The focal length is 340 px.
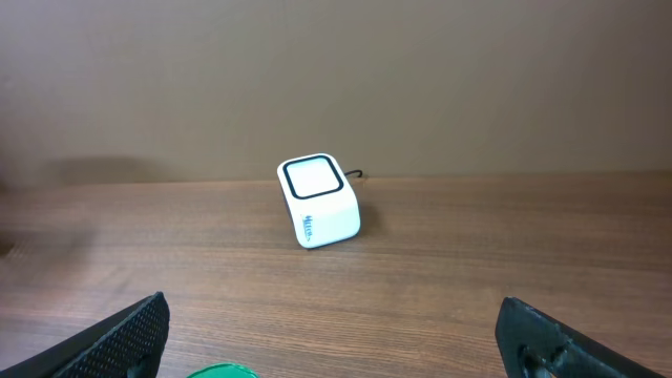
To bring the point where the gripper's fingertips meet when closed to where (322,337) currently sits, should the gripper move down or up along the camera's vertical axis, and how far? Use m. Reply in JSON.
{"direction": "down", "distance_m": 0.105}

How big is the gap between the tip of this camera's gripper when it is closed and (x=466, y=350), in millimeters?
246

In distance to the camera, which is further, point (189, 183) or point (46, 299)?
point (189, 183)

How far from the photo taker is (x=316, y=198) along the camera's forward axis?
0.444 metres

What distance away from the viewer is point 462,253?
1.327ft

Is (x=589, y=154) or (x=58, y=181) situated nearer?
(x=589, y=154)

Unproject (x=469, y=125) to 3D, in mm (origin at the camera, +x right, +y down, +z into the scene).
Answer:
(225, -103, 558)

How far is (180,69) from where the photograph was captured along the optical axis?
0.620 meters

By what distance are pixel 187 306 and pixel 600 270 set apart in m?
0.444

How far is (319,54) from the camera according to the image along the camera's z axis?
0.555 meters

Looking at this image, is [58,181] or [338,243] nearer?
[338,243]

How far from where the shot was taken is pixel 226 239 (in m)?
0.497

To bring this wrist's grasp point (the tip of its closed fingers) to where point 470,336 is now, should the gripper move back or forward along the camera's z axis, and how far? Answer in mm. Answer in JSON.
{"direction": "forward", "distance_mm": 204}

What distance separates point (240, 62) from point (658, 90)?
0.638m

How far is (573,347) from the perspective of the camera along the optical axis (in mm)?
66

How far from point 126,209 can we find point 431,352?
0.597 meters

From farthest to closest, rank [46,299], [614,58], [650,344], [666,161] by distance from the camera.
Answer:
1. [666,161]
2. [614,58]
3. [46,299]
4. [650,344]

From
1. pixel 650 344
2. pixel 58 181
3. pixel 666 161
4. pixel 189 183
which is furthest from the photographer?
pixel 58 181

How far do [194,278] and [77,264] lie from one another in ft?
0.673

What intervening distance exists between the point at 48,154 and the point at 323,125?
0.668 meters

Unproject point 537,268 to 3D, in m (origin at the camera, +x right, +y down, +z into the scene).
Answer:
(0.221, 0.087, 0.365)

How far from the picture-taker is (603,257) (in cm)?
36.8

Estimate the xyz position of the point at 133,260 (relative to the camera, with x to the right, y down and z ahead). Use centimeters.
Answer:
(-27.9, 10.2, 47.5)

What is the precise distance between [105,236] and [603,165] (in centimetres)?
81.4

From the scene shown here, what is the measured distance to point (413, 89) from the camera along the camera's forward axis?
0.551 m

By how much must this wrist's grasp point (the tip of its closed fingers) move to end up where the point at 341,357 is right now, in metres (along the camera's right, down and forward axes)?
(0.008, 0.113, 0.202)

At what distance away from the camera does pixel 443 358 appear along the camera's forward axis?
284mm
